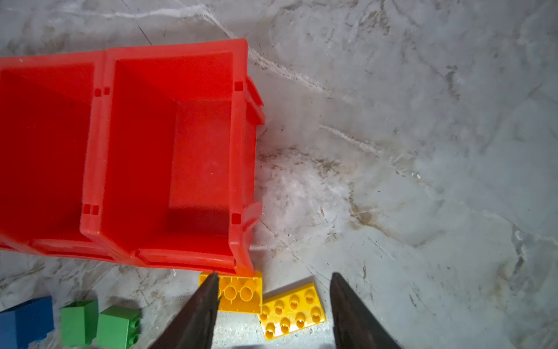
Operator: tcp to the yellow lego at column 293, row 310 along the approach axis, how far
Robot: 52 mm
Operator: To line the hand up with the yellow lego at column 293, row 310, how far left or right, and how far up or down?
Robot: 20 mm to the right, 112 mm down
